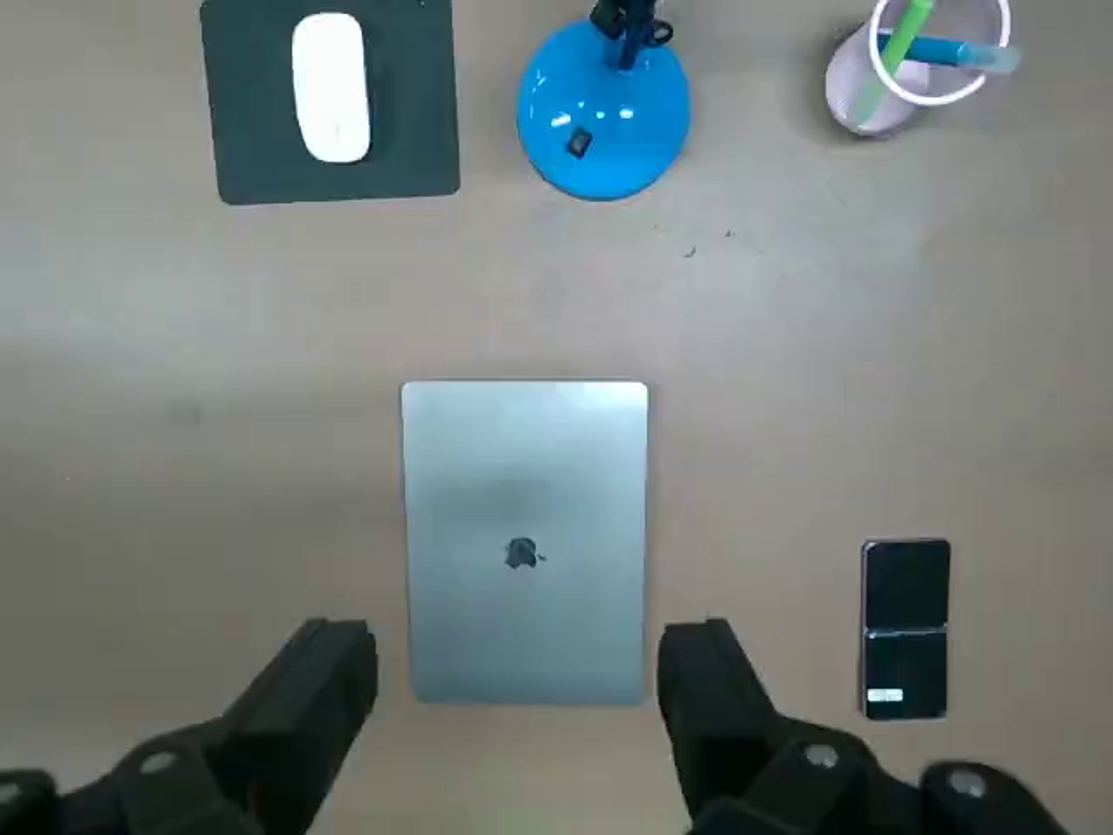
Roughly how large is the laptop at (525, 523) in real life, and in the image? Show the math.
Actual span ≈ 30.4 cm
Endpoints: (525, 381), (525, 703)
Span in pixels = 703 - 381 = 322 px
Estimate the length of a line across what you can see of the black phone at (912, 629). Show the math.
Actual span ≈ 7.7 cm
Endpoints: (862, 628), (947, 630)
Span in pixels = √((947 - 862)² + (630 - 628)²) = 85 px
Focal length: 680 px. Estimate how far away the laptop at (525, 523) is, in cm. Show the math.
Depth = focal length · actual span / span in pixels = 680 · 30.4 / 322 = 64.2 cm
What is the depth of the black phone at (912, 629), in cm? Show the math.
Depth = focal length · actual span / span in pixels = 680 · 7.7 / 85 = 61.6 cm
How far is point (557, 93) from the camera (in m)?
0.536
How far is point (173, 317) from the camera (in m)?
0.590
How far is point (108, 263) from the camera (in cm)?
58.5
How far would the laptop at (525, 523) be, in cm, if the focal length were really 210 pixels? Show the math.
Depth = focal length · actual span / span in pixels = 210 · 30.4 / 322 = 19.8 cm
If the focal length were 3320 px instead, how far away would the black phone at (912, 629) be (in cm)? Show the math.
Depth = focal length · actual span / span in pixels = 3320 · 7.7 / 85 = 300.8 cm
